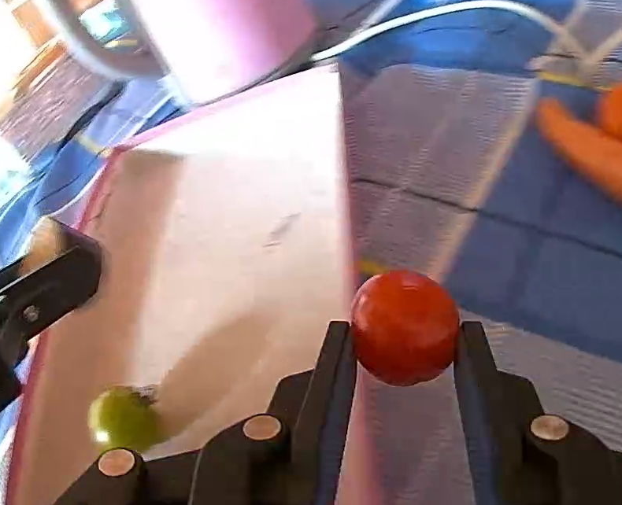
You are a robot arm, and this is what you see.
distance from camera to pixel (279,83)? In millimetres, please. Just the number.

310

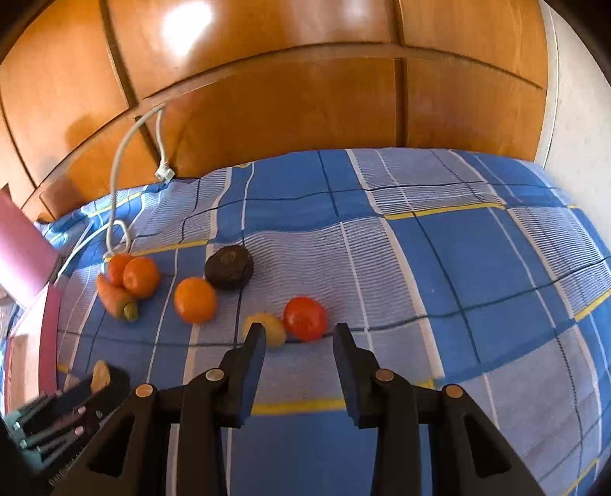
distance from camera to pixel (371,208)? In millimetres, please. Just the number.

228

